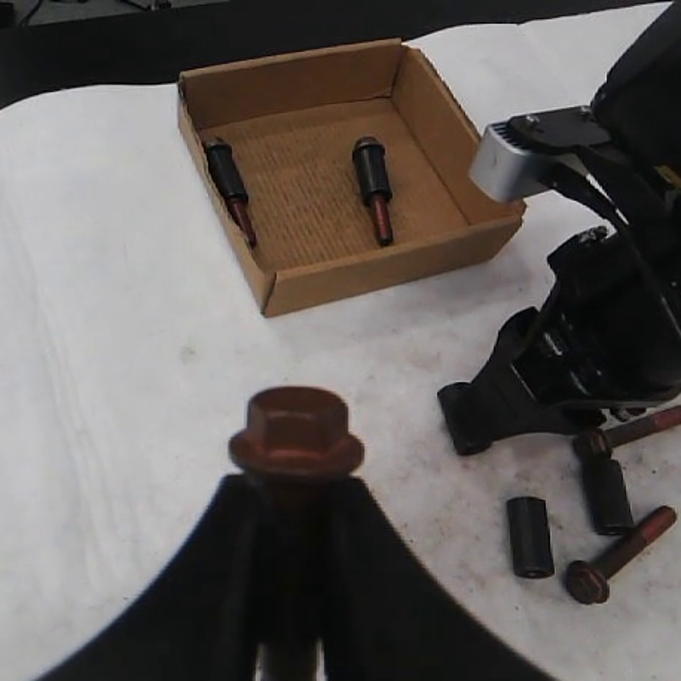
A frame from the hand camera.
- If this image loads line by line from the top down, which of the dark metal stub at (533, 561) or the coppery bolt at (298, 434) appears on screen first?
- the coppery bolt
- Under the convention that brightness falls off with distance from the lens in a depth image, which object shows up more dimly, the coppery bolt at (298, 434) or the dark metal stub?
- the dark metal stub
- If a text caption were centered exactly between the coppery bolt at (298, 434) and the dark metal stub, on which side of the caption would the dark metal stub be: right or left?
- right
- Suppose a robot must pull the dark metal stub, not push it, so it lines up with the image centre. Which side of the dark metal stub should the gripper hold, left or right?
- left
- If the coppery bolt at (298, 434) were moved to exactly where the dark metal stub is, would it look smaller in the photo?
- yes
